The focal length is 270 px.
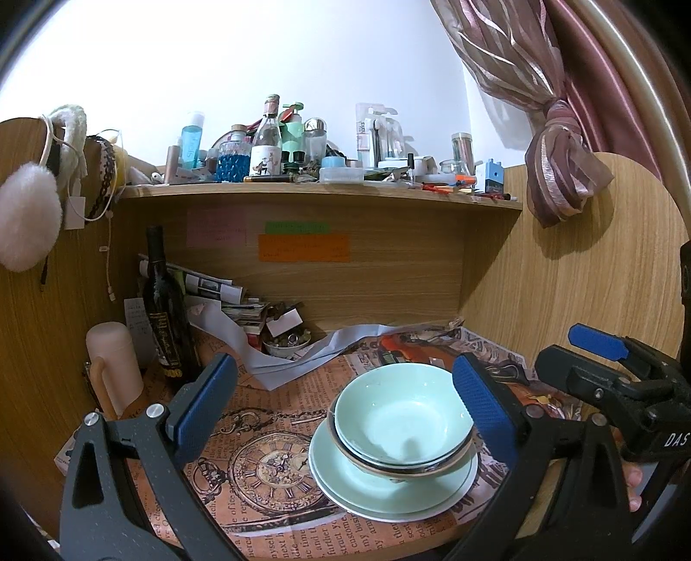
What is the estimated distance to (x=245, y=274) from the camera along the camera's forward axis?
22.72 inches

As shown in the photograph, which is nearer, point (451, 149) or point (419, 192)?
point (419, 192)

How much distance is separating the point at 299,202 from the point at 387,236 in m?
0.223

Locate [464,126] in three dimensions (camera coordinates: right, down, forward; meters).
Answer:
(0.346, -0.441, 0.623)

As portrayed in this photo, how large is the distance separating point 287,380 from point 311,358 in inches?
3.40

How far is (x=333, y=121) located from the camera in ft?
1.840

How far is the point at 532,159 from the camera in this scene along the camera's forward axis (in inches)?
11.86

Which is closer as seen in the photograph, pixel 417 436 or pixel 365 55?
pixel 417 436

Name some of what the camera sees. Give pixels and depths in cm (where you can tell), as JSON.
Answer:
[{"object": "bench", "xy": [277, 531]}, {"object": "darker-rimmed bowl", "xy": [389, 472], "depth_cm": 17.9}]

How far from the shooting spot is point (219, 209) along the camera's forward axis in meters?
0.537

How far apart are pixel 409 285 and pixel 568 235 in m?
0.403

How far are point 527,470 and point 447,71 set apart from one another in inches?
35.48

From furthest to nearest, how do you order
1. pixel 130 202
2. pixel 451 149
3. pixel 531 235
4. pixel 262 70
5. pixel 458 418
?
pixel 451 149 > pixel 262 70 > pixel 531 235 > pixel 130 202 > pixel 458 418

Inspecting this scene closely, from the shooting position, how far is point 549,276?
1.252ft

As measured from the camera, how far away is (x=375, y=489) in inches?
8.21

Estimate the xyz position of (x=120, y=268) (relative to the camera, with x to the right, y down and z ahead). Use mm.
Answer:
(-399, -17, 347)

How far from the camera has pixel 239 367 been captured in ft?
1.404

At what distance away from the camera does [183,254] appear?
1.762 feet
